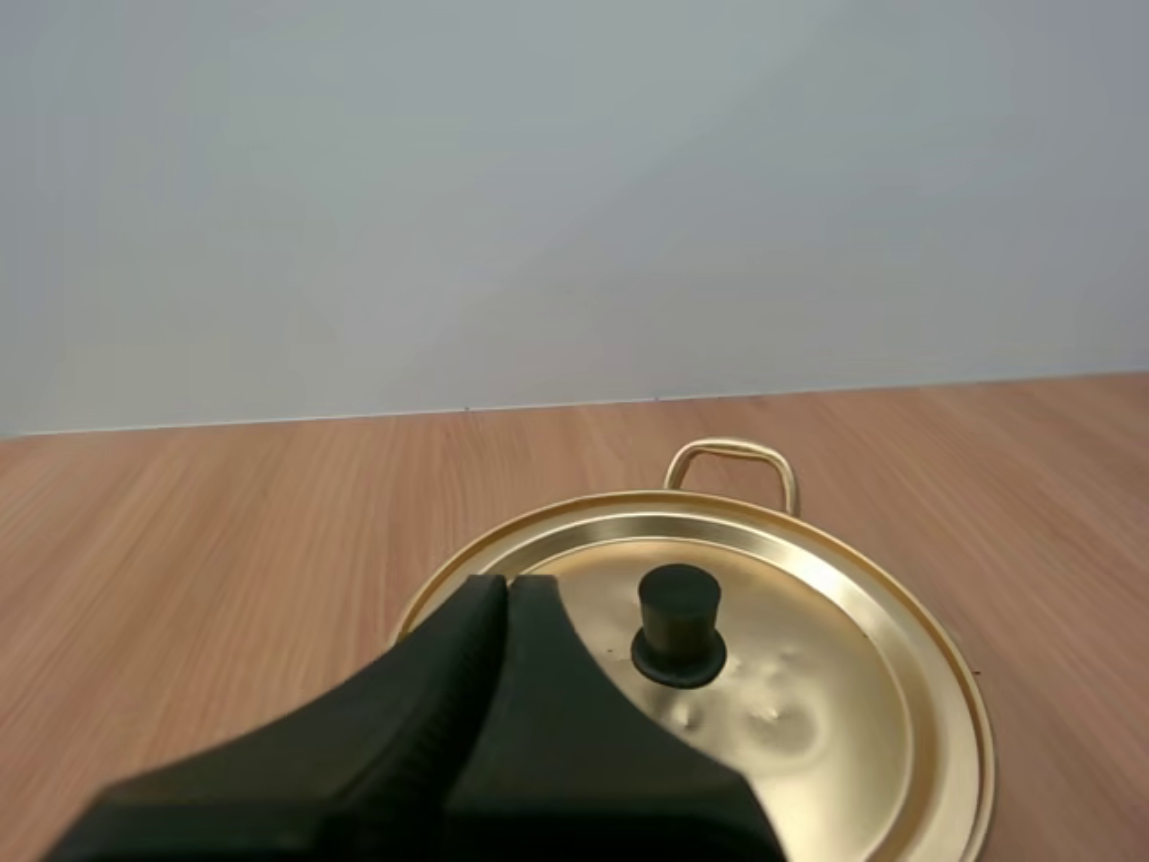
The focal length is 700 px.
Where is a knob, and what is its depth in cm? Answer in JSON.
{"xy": [681, 625], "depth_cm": 18.4}
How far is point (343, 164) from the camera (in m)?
0.411
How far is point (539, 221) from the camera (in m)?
0.443
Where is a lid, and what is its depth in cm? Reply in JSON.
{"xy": [806, 699], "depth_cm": 19.2}
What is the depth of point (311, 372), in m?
0.473
